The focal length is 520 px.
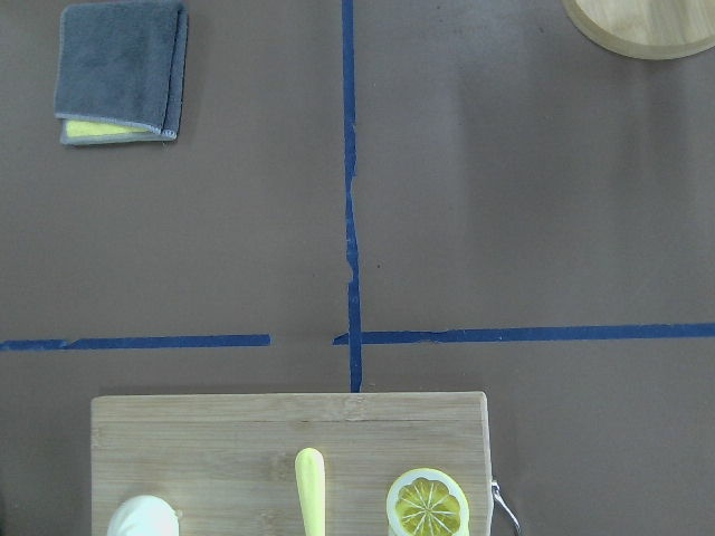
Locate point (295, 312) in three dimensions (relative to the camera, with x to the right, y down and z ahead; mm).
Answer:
(-52, 38, 428)

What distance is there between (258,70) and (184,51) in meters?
0.07

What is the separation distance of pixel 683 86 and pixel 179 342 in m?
0.45

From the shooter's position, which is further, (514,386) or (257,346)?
(257,346)

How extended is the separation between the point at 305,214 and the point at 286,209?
0.02m

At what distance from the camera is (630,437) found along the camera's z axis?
370 millimetres

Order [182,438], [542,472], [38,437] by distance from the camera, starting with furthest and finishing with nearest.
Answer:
[38,437] → [182,438] → [542,472]

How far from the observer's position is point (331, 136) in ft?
1.42

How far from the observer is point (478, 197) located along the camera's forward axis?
0.40 m

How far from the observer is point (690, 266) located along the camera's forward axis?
370mm

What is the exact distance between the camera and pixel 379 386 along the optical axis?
1.341 feet

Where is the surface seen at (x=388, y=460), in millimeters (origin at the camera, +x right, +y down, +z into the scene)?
(22, 146, 387)

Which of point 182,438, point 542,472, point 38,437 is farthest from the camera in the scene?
point 38,437

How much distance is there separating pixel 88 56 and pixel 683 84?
49.5 cm

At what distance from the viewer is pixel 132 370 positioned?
455mm

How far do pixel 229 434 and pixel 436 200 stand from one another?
250 millimetres

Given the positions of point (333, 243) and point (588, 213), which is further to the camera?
point (333, 243)

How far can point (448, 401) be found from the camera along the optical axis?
383 millimetres

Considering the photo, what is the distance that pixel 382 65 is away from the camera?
0.43m

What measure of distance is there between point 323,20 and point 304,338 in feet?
0.89

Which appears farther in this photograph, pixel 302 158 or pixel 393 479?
pixel 302 158

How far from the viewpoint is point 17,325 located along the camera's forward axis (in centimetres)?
48.2

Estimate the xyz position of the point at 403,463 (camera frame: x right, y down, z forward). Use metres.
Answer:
(0.033, 0.147, 0.385)
